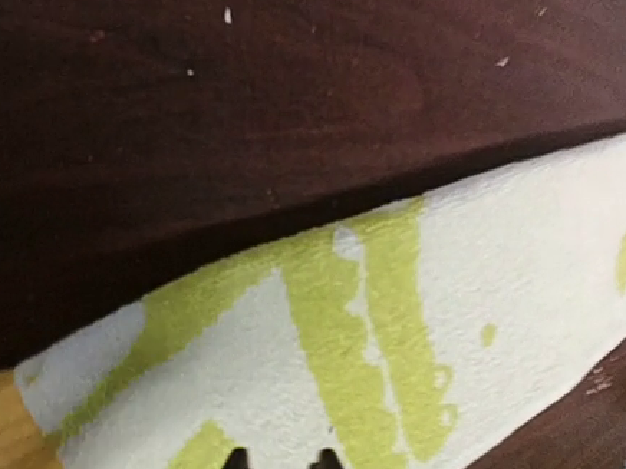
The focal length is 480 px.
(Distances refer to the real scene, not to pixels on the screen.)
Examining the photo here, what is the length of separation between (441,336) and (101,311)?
12.1 cm

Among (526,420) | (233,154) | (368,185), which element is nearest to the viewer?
(233,154)

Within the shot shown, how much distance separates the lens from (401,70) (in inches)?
6.44

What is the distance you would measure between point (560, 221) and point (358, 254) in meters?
0.118

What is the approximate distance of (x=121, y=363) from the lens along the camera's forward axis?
0.365 feet

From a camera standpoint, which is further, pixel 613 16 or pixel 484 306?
pixel 613 16

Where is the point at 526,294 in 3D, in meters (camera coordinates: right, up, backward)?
(0.094, -0.027, -0.199)

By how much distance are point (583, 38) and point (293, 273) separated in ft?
0.697

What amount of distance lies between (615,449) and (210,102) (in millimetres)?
365

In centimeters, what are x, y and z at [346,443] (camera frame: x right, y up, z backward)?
(1.3, -7.4, -16.0)

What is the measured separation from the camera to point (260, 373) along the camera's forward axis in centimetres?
13.7

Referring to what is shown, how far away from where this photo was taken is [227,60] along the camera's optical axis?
0.134 meters

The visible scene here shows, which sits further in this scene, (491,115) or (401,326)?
(491,115)

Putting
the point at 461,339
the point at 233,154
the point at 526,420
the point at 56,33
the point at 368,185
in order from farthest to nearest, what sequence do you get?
1. the point at 526,420
2. the point at 461,339
3. the point at 368,185
4. the point at 233,154
5. the point at 56,33

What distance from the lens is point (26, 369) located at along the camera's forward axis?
0.325 ft

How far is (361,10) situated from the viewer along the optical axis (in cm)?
15.4

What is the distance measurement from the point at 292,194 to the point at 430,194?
0.174ft

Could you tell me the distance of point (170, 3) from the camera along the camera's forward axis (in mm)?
124

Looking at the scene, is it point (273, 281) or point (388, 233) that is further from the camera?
point (388, 233)

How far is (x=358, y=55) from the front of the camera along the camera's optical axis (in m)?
0.154

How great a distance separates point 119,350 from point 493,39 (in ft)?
0.603

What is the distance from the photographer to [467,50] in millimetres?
179

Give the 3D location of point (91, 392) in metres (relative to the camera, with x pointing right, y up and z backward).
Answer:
(-0.054, -0.040, -0.106)
